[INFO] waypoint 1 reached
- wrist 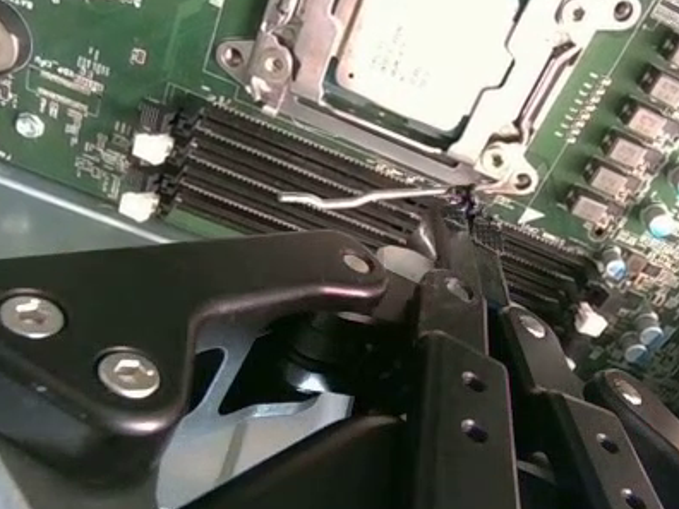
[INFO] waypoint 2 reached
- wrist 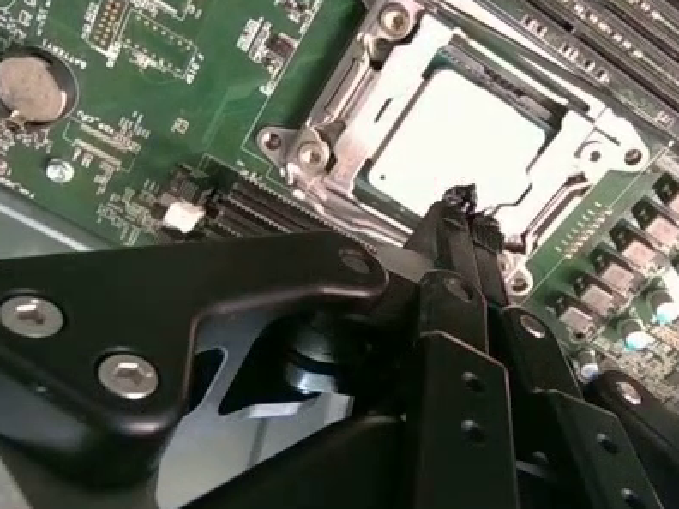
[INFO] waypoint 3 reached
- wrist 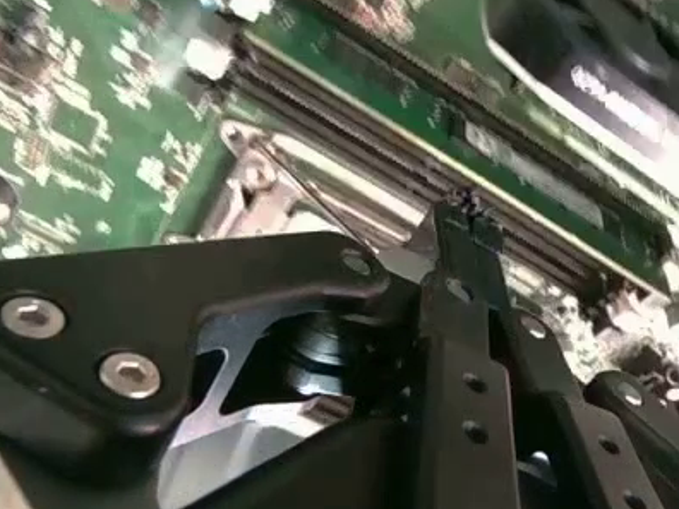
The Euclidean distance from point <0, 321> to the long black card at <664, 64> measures 4.7 inches.
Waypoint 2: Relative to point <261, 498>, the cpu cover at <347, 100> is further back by 4.9 inches.
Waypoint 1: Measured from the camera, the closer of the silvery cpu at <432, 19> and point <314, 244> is point <314, 244>.
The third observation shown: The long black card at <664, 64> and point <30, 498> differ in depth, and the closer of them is point <30, 498>.
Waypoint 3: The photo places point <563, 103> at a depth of 4.4 inches.
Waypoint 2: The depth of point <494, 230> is 6.0 inches.
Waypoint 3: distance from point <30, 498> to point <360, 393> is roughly 2.2 inches
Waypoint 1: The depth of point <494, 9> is 7.0 inches.
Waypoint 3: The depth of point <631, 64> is 4.5 inches.
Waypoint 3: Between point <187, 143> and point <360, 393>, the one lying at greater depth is point <187, 143>.
